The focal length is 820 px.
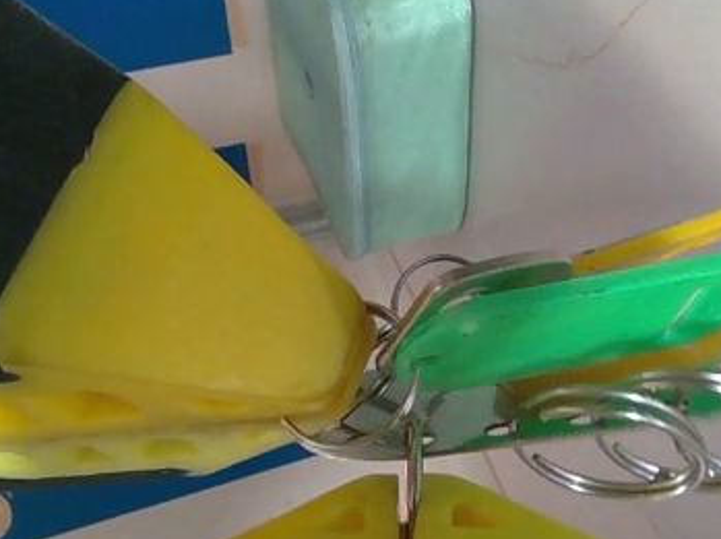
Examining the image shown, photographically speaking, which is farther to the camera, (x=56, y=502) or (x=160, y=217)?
(x=56, y=502)

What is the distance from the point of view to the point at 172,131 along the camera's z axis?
9.3cm

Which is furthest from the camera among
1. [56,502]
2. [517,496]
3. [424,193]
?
[56,502]

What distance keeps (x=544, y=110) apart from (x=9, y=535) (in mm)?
590

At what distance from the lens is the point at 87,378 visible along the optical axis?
0.085 meters

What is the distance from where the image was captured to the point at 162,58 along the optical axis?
74.3 cm

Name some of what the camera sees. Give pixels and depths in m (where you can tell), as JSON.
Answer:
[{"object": "pale green box", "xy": [366, 67], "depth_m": 0.497}, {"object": "green-headed key", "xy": [583, 325]}, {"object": "yellow-headed key", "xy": [676, 236]}, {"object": "keyring", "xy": [707, 424]}]

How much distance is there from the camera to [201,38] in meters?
0.739

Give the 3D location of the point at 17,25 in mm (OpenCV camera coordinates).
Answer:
(-43, -30, 101)

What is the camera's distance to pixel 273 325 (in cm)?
9.2

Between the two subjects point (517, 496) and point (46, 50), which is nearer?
point (46, 50)

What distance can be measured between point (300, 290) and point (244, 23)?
0.692 meters

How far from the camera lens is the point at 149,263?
8.8cm

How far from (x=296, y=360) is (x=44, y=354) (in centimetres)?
2.6

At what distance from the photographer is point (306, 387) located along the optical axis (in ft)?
0.303

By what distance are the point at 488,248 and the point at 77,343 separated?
52.1 cm

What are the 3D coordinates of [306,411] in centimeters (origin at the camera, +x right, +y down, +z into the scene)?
(-0.6, 1.6, 9.5)

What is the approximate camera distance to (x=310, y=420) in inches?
3.85
